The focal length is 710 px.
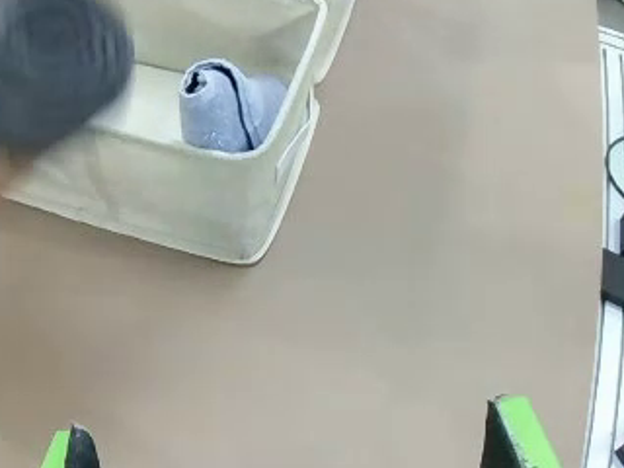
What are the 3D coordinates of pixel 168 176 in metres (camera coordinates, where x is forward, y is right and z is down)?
(0.533, -0.109, -0.044)

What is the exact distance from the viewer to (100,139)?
518mm

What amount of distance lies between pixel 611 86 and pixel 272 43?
614mm

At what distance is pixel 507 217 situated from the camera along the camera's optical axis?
67.1 centimetres

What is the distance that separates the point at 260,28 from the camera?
2.188 ft

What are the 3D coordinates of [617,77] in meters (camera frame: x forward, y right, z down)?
(1.039, 0.490, -0.244)

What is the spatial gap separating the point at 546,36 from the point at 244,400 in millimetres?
589

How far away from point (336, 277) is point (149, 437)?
21.1 centimetres

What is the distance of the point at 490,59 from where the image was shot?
79.5 cm

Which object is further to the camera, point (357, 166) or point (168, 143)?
point (357, 166)

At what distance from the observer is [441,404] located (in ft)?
1.84

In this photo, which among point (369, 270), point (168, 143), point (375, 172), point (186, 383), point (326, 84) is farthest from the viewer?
point (326, 84)

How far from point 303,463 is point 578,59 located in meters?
0.59

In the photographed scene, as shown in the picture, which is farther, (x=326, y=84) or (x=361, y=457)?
(x=326, y=84)

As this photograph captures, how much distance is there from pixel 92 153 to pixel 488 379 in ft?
1.22

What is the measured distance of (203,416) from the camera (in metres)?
0.54

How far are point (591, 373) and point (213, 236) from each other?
35.2 cm

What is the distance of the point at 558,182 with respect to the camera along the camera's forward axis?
70.1 cm

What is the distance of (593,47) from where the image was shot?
831 mm

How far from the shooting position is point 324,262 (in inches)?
24.54

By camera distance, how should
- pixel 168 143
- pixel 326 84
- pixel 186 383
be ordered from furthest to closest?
pixel 326 84
pixel 186 383
pixel 168 143

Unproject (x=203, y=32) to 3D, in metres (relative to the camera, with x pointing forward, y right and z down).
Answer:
(0.686, -0.106, -0.204)

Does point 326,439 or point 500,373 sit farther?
point 500,373
